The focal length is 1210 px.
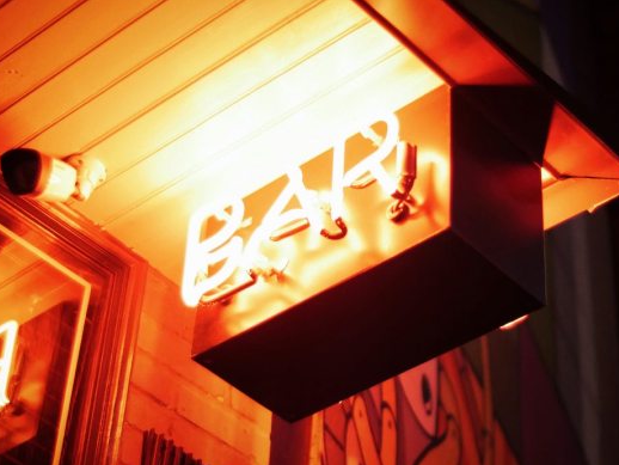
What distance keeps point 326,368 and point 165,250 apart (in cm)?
94

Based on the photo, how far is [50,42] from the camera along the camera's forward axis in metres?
3.75

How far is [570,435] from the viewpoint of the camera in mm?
8927

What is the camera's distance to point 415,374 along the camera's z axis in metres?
6.51

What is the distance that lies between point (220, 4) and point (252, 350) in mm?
1081

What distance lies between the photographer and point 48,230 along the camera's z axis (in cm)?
427

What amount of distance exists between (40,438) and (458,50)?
199 cm

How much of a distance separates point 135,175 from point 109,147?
0.16m

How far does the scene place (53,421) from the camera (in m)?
4.25

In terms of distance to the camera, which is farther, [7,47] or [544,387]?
[544,387]

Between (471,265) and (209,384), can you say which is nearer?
(471,265)

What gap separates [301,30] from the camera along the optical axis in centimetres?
370

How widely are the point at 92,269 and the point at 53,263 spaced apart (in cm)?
14

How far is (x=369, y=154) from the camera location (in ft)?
12.4

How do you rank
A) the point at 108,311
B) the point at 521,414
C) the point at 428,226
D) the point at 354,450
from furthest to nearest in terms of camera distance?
the point at 521,414 > the point at 354,450 > the point at 108,311 > the point at 428,226

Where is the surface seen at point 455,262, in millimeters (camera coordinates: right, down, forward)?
(417, 85, 3448)

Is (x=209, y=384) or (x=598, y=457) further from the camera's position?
(x=598, y=457)

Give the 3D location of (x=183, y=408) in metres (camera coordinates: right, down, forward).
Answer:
(-0.46, 0.64, 4.45)

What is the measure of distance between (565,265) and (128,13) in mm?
6452

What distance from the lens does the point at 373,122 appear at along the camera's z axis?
3875 millimetres

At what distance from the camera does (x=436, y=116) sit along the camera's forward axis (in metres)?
3.66

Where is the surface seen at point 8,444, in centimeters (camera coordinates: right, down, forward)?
(-107, 75, 432)

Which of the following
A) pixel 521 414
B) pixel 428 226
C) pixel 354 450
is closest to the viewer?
pixel 428 226
